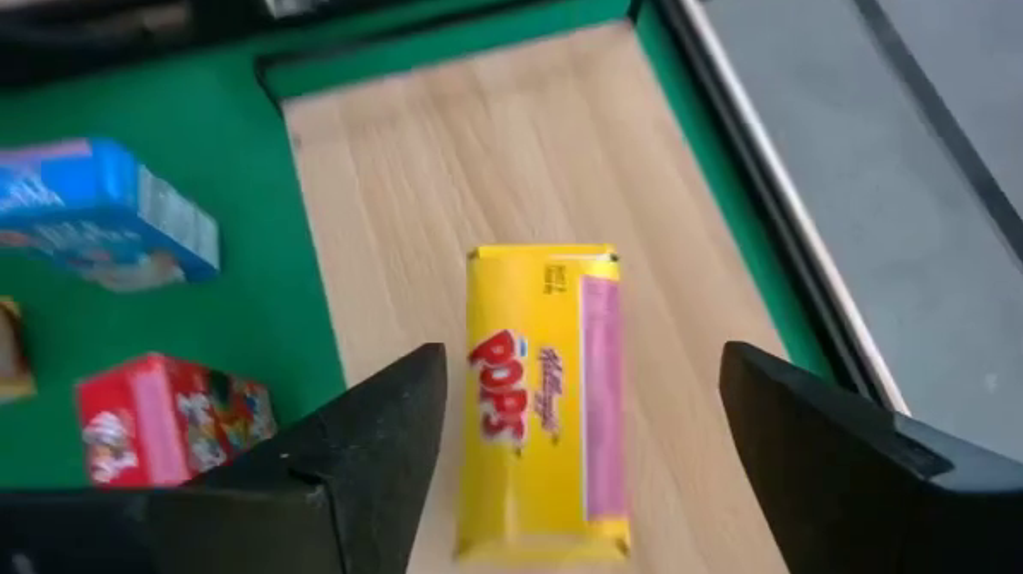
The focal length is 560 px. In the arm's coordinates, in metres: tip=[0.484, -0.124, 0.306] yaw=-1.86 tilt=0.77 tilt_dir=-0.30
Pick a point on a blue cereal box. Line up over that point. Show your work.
Blue cereal box: pixel (96, 218)
Going straight down, the gripper lands at: (588, 395)
Gap right in the image ≈ -0.256 m
Gap up in the image ≈ 0.125 m
Image right, in the arm's axes = (cos(yaw), sin(yaw)) = (cos(-1.86), sin(-1.86)) = (-0.285, -0.958)
Image up, in the arm's axes = (-sin(yaw), cos(yaw)) = (0.958, -0.285)
Move = gap right × image right + gap up × image up = -0.256 × (-0.285, -0.958) + 0.125 × (0.958, -0.285) = (0.193, 0.210) m
Goal = tip + move = (0.484, -0.124) + (0.193, 0.210) = (0.677, 0.086) m
Length of the move = √(0.193² + 0.210²) = 0.285 m
Lined up before the move (within 0.02 m)? 0.285 ≥ 0.02, so no
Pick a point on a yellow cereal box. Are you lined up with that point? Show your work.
Yellow cereal box: pixel (542, 513)
Going straight down, the gripper lands at: (588, 395)
Gap right in the image ≈ -0.010 m
Gap up in the image ≈ -0.025 m
Image right, in the arm's axes = (cos(yaw), sin(yaw)) = (cos(-1.86), sin(-1.86)) = (-0.285, -0.958)
Image up, in the arm's axes = (-sin(yaw), cos(yaw)) = (0.958, -0.285)
Move = gap right × image right + gap up × image up = -0.010 × (-0.285, -0.958) + (-0.025) × (0.958, -0.285) = (-0.021, 0.017) m
Goal = tip + move = (0.484, -0.124) + (-0.021, 0.017) = (0.463, -0.107) m
Length of the move = √((-0.021)² + 0.017²) = 0.027 m
Lined up (within 0.02 m)? 0.027 ≥ 0.02, so no
